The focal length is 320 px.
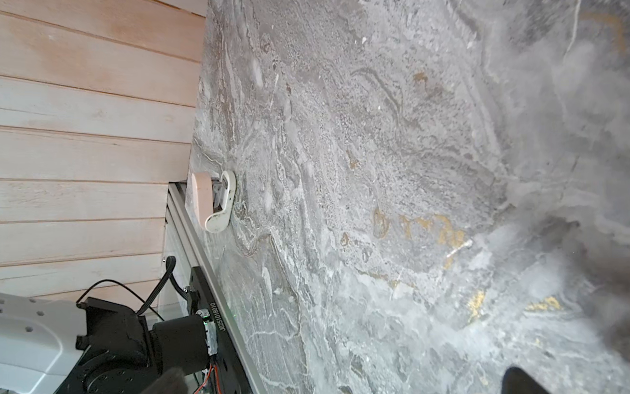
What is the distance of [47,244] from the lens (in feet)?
1.902

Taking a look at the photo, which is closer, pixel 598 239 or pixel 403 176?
pixel 598 239

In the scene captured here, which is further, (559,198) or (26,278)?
(26,278)

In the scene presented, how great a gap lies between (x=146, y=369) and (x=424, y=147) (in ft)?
1.089

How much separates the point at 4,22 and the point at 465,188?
0.574m

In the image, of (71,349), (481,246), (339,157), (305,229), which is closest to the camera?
(481,246)

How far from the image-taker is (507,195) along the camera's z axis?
0.406 ft

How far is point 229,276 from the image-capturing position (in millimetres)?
380

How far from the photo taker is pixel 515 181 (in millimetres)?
121

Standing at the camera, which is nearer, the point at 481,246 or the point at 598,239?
the point at 598,239

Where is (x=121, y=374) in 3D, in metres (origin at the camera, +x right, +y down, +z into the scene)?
(-0.176, 0.153, 0.315)

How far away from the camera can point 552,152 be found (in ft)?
0.362

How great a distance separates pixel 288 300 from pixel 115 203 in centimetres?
46.2

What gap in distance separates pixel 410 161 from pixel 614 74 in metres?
0.086

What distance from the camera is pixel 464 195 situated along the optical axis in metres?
0.140

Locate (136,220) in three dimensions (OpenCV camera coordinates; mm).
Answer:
(-324, 41, 631)

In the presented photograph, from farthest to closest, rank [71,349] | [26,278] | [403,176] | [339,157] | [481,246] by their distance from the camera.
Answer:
1. [26,278]
2. [71,349]
3. [339,157]
4. [403,176]
5. [481,246]

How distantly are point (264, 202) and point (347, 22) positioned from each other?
0.162 meters

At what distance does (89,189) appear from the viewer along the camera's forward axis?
569 mm

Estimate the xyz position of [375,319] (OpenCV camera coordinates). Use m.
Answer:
(0.036, 0.067, 0.187)

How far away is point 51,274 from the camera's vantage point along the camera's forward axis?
606 mm

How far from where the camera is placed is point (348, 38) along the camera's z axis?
0.675ft

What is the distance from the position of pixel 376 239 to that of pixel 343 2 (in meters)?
0.143
